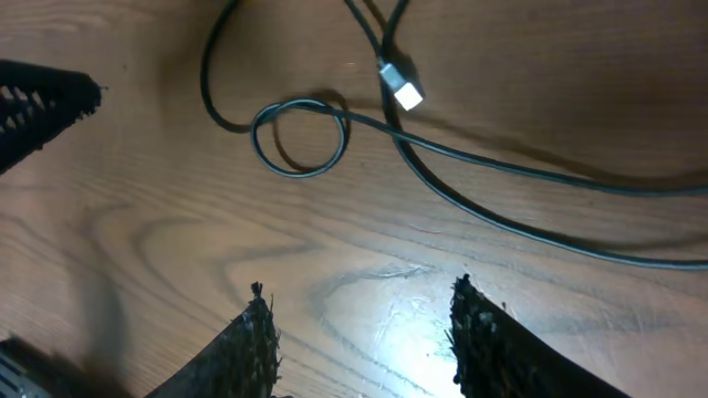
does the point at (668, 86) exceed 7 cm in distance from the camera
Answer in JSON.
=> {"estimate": true}
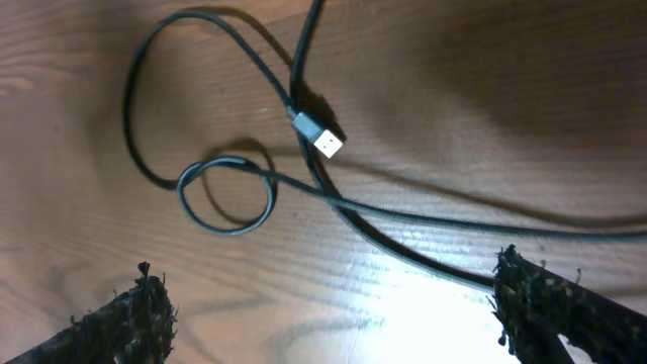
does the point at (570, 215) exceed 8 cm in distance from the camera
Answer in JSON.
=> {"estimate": true}
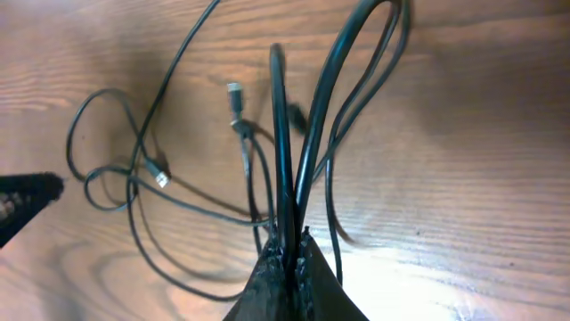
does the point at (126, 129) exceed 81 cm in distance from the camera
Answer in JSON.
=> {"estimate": false}
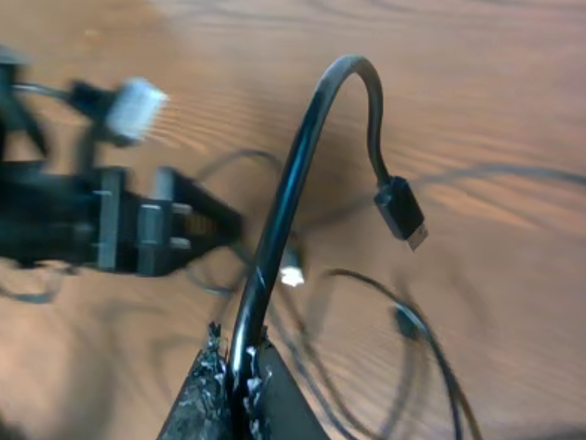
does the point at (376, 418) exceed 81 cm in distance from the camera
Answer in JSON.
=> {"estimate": false}
